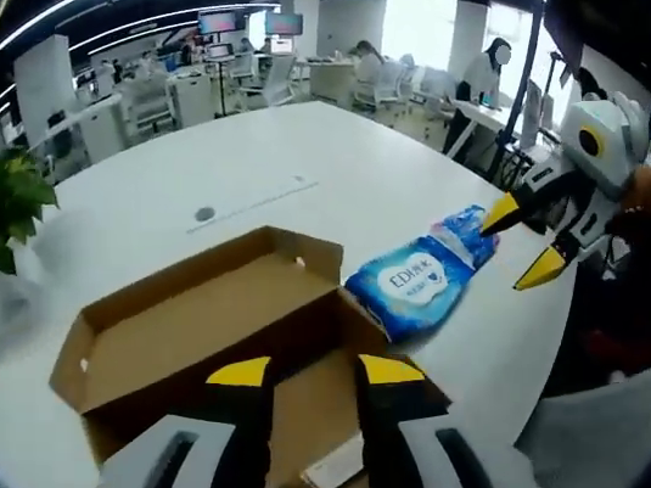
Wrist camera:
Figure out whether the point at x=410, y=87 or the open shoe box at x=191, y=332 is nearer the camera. Looking at the open shoe box at x=191, y=332 and the point at x=410, y=87, the camera sits closer to the open shoe box at x=191, y=332.
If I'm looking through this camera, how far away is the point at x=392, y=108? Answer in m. From the viewpoint of this photo, the point at x=392, y=108 is 3.231 m away.
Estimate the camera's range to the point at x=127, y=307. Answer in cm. The z-distance from the camera to the point at x=127, y=307 is 25.0 cm.
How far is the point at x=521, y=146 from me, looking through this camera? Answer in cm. Along the camera's viewing axis, the point at x=521, y=146 is 60.7 cm out.
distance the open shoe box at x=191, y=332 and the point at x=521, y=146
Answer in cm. The distance separating the open shoe box at x=191, y=332 and the point at x=521, y=146 is roughly 95.0 cm.
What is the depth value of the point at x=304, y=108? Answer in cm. The distance between the lens and the point at x=304, y=108 is 96.0 cm.
